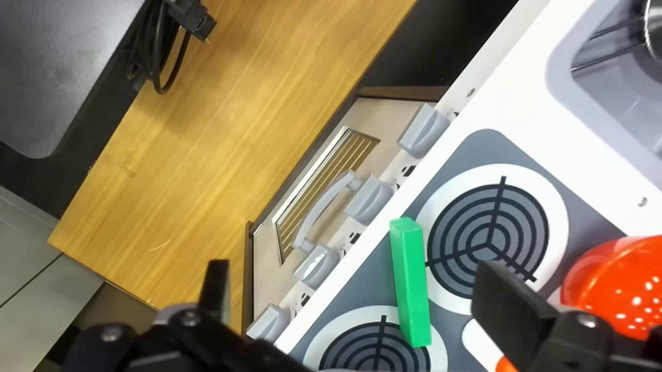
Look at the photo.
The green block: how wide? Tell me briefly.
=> roughly 2.1 cm
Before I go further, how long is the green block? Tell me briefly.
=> Around 9.6 cm long.
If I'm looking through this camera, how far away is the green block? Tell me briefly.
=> About 31.1 cm.
